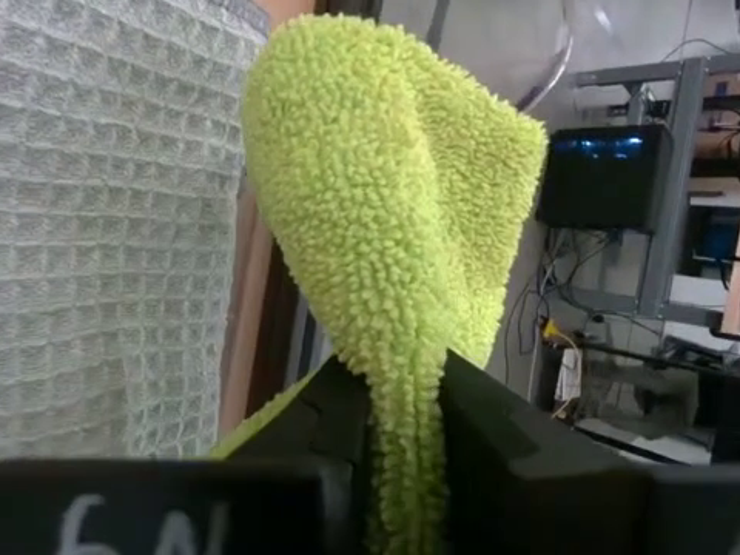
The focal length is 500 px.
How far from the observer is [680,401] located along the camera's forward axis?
9.290 ft

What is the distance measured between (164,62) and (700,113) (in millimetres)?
3046

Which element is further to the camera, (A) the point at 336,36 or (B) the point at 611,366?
(B) the point at 611,366

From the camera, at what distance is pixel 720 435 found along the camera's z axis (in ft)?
8.362

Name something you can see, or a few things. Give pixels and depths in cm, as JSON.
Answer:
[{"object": "lime green towel", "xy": [387, 232], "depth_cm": 8.6}, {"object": "light grey towel", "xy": [25, 247], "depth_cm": 12.8}]

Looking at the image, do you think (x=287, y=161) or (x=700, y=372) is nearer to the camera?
(x=287, y=161)

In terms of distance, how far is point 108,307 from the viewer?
0.486 feet

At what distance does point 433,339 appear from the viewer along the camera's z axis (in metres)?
0.085

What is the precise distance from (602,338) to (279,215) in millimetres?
3362

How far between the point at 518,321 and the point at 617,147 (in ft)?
3.227

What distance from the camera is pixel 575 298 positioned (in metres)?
2.922

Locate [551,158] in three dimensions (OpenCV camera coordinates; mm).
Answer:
(951, -632, 2725)

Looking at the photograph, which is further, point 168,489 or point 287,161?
point 287,161

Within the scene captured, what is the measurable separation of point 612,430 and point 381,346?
3425mm

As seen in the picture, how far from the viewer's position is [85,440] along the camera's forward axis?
14.8 centimetres

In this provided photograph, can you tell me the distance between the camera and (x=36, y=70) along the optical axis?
124 millimetres

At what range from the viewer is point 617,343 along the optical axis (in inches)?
121.79

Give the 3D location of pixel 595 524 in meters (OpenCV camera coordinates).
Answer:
(0.022, 0.024, 0.050)
